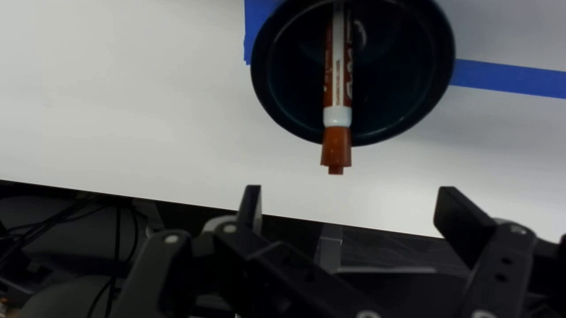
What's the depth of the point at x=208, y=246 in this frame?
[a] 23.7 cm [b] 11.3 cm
[b]
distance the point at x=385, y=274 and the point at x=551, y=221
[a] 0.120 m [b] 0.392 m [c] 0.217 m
[b]
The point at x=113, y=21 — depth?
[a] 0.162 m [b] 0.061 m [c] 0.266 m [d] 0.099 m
[c]
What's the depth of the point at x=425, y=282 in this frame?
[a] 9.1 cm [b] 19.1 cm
[a]
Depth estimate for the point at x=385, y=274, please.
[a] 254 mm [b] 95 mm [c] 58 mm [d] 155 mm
[b]
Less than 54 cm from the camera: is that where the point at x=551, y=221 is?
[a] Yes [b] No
[a]
